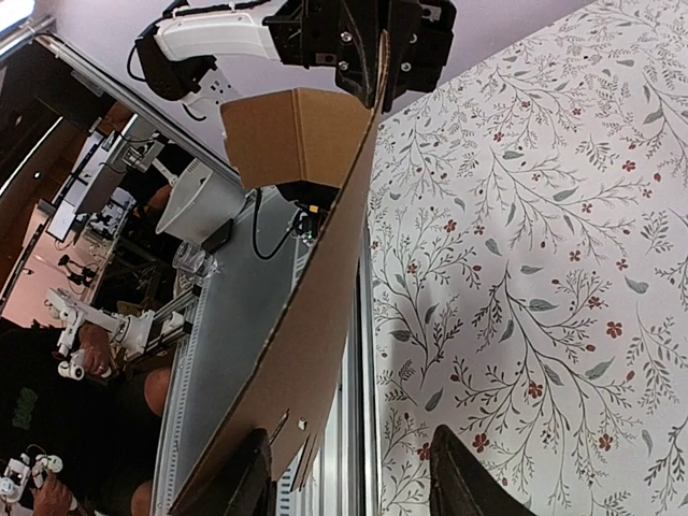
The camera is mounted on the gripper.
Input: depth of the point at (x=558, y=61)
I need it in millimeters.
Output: Somewhere near 480 mm.
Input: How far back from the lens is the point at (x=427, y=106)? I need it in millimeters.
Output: Close to 658 mm.
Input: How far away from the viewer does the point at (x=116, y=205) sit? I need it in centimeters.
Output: 348.4 cm or so.
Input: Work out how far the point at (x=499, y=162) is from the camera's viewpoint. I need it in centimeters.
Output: Estimated at 47.4 cm.
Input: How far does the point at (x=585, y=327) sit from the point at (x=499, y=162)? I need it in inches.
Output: Roughly 10.5 in in a straight line.
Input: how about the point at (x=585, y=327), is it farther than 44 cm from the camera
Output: no
